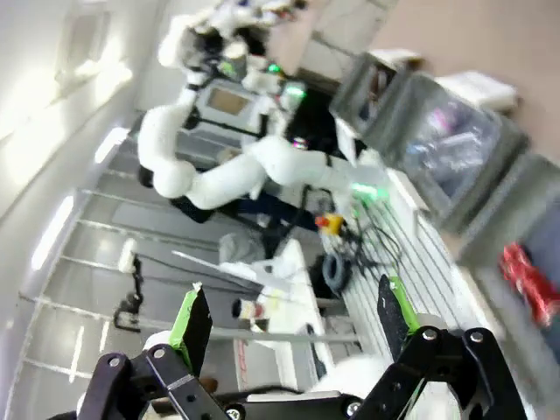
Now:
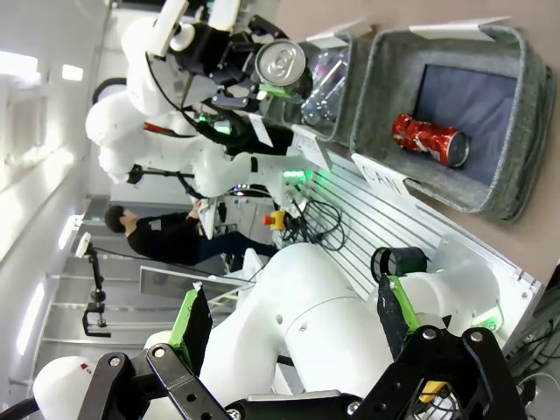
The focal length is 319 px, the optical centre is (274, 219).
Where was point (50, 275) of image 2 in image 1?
[81, 189]
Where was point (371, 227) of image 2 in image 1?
[431, 293]
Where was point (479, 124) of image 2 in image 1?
out of view
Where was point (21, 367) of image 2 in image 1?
[33, 282]
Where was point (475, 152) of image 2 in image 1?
out of view
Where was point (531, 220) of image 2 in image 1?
out of view
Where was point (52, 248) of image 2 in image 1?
[89, 162]
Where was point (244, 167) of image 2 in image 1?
[313, 167]
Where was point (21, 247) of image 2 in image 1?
[58, 160]
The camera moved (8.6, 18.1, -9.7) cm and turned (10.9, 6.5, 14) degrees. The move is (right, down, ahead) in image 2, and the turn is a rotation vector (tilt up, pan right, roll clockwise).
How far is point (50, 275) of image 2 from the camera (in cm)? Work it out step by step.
Match in image 1: (81, 189)
Lens distortion: too large to triangulate
Estimated depth ≈ 305.5 cm
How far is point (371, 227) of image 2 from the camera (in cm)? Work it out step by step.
Match in image 1: (431, 293)
Lens distortion: too large to triangulate
Estimated depth ≈ 71.8 cm
